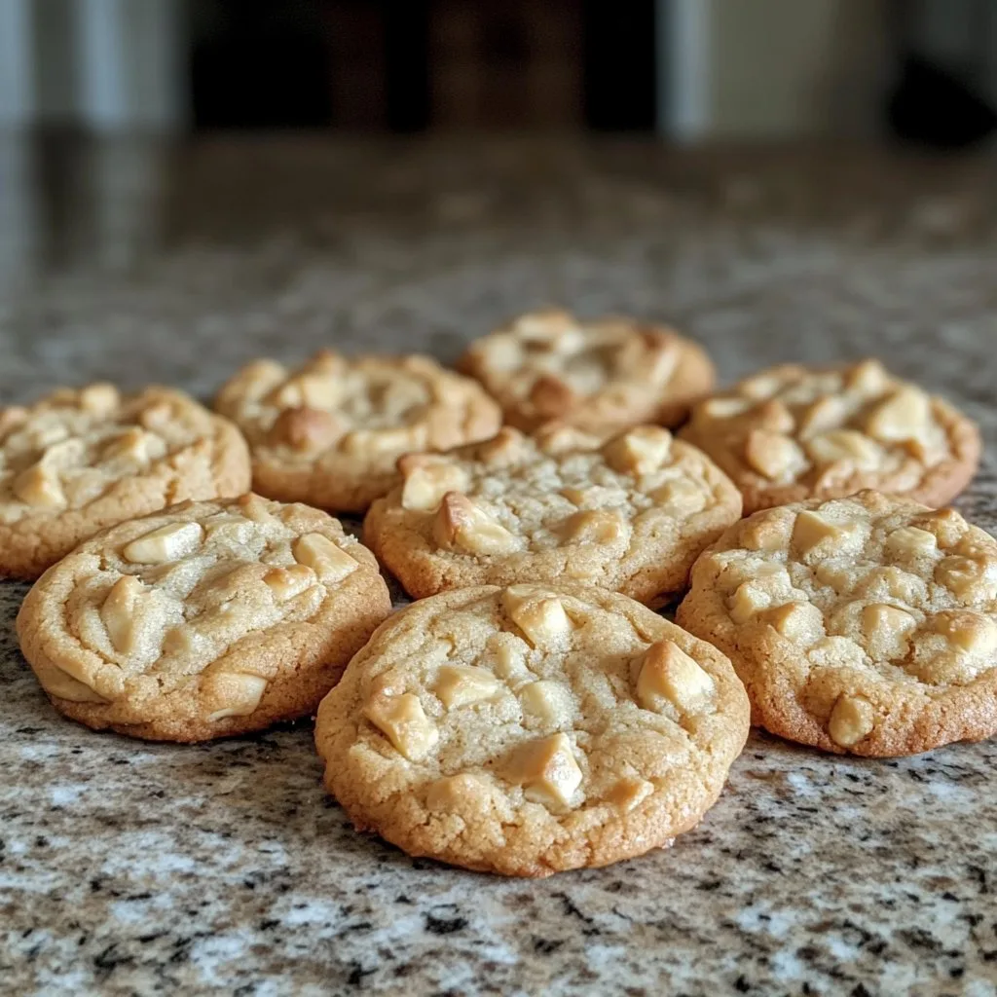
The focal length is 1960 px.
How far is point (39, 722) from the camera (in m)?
0.380
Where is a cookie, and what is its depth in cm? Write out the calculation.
Position in the image: (531, 730)
Opposite edges: (315, 736), (746, 720)
Size in the image = sqrt((746 - 315)**2 + (736 - 720)**2) = 431 px
True size ~ 7.8 cm
Distance = focal length * true size / size in the image = 1960 * 7.8 / 431 = 35.5 cm
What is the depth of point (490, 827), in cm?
33.7
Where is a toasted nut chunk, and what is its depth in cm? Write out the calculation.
Position in the image: (469, 528)
Opposite edges: (437, 511), (516, 549)
Size in the image = sqrt((516 - 437)**2 + (549 - 511)**2) = 88 px
True size ~ 1.8 cm
Distance = focal length * true size / size in the image = 1960 * 1.8 / 88 = 40.1 cm
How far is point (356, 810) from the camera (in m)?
0.348
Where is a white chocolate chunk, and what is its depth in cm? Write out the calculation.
Position in the image: (165, 543)
Opposite edges: (123, 556), (203, 532)
Size in the image = sqrt((203 - 123)**2 + (556 - 532)**2) = 84 px
True size ~ 1.7 cm
Distance = focal length * true size / size in the image = 1960 * 1.7 / 84 = 39.7 cm
